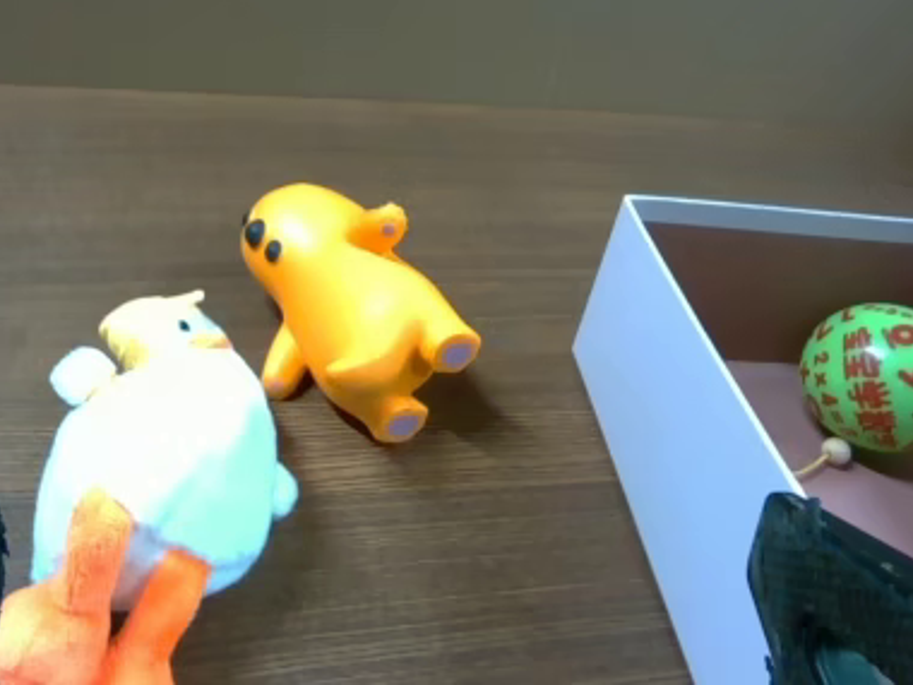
Relative to the green ball at <885, 359>, which way, left or right in the camera view, is the gripper's sideways misalignment?
Answer:
Left
In a swap of the orange toy at <371, 332> and the green ball at <885, 359>, is the orange toy at <371, 332>'s trip across the image toward the left or right?
Answer:
Right
